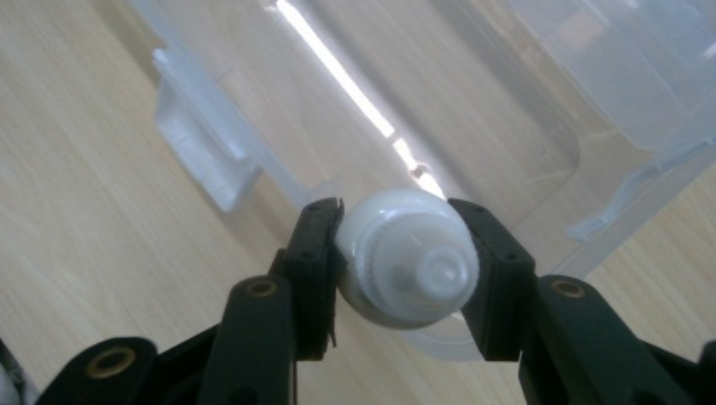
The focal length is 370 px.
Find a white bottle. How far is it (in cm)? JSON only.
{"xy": [404, 240], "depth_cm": 7.4}
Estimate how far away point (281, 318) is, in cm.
6.2
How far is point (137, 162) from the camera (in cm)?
25.2
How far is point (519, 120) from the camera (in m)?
0.261
